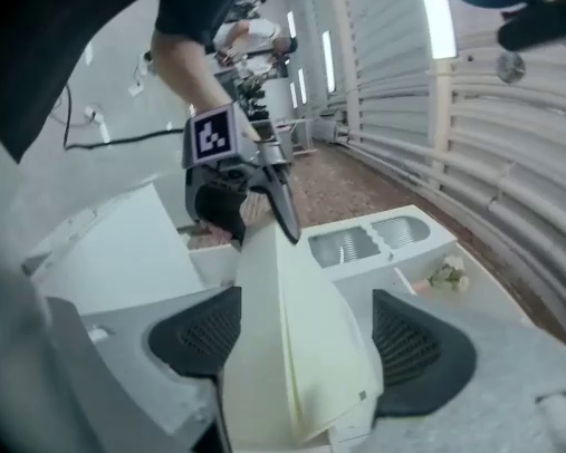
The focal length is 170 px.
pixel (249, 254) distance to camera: 20.3 centimetres
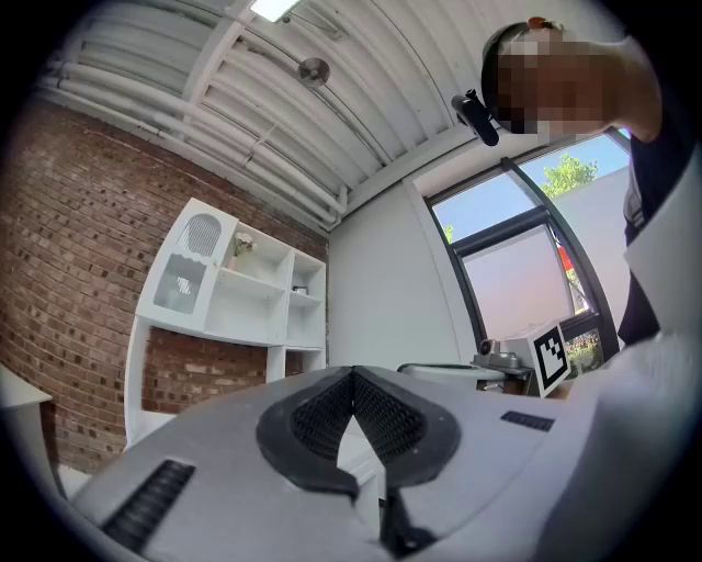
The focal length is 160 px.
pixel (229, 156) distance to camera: 97.6 centimetres
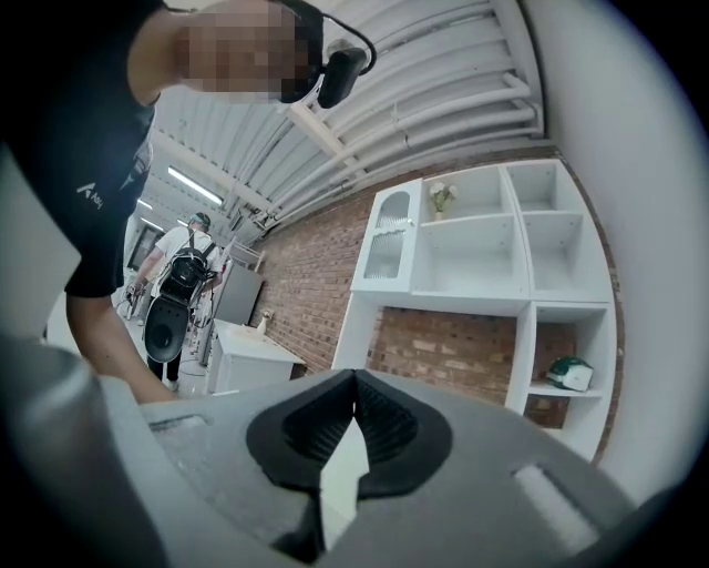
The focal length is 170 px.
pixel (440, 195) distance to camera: 73.6 centimetres
